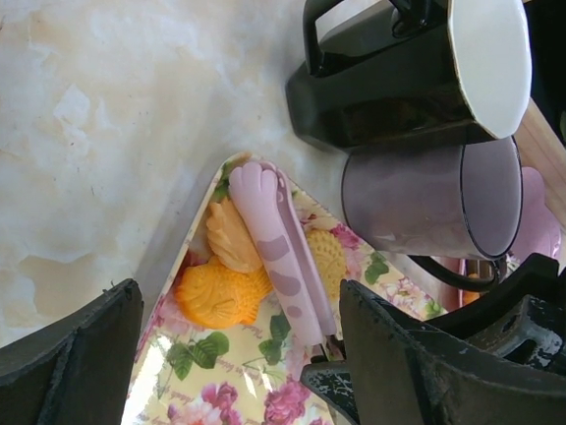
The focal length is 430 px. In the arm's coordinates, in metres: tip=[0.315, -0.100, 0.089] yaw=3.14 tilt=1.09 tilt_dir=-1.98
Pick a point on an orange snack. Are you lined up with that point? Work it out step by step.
Orange snack: at (219, 294)
Spot straight below the gripper: (162, 286)
Offset right in the picture ≈ 0.028 m
Offset up in the picture ≈ -0.005 m
Picture right, in the arm's axes = (cos(yaw), sin(yaw)) = (cos(3.14), sin(3.14)) = (-1.000, 0.002)
Picture up, in the arm's axes = (-sin(yaw), cos(yaw)) = (-0.002, -1.000)
Move = offset right × picture right + offset up × picture up = 0.028 × (-1.000, 0.002) + (-0.005) × (-0.002, -1.000) = (-0.028, 0.005) m
New position = tip + move = (0.315, -0.100) + (-0.028, 0.005) = (0.287, -0.095) m
Length of the move = √((-0.028)² + 0.005²) = 0.028 m
Lined up (within 0.02 m)? 0.028 ≥ 0.02, so no
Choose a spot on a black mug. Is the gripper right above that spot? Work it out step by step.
Black mug: at (416, 73)
Spot straight below the gripper: (162, 286)
Offset right in the picture ≈ 0.081 m
Offset up in the picture ≈ 0.094 m
Picture right, in the arm's axes = (cos(yaw), sin(yaw)) = (cos(3.14), sin(3.14)) = (-1.000, 0.002)
Picture up, in the arm's axes = (-sin(yaw), cos(yaw)) = (-0.002, -1.000)
Move = offset right × picture right + offset up × picture up = 0.081 × (-1.000, 0.002) + 0.094 × (-0.002, -1.000) = (-0.081, -0.094) m
New position = tip + move = (0.315, -0.100) + (-0.081, -0.094) = (0.234, -0.194) m
Length of the move = √((-0.081)² + (-0.094)²) = 0.124 m
Lined up (within 0.02 m)? 0.124 ≥ 0.02, so no
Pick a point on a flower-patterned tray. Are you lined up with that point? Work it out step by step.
Flower-patterned tray: at (222, 413)
Spot straight below the gripper: (162, 286)
Offset right in the picture ≈ 0.045 m
Offset up in the picture ≈ -0.071 m
Picture right, in the arm's axes = (cos(yaw), sin(yaw)) = (cos(3.14), sin(3.14)) = (-1.000, 0.002)
Picture up, in the arm's axes = (-sin(yaw), cos(yaw)) = (-0.002, -1.000)
Move = offset right × picture right + offset up × picture up = 0.045 × (-1.000, 0.002) + (-0.071) × (-0.002, -1.000) = (-0.045, 0.071) m
New position = tip + move = (0.315, -0.100) + (-0.045, 0.071) = (0.270, -0.029) m
Length of the move = √((-0.045)² + 0.071²) = 0.084 m
Lined up (within 0.02 m)? 0.084 ≥ 0.02, so no
